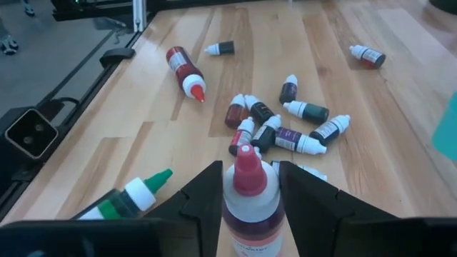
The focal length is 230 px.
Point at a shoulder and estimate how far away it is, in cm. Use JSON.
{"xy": [232, 196], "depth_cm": 11.1}
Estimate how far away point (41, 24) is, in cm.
310.1
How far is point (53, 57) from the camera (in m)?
2.37
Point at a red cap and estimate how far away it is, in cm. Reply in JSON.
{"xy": [248, 193], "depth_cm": 10.7}
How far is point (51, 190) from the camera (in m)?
0.24
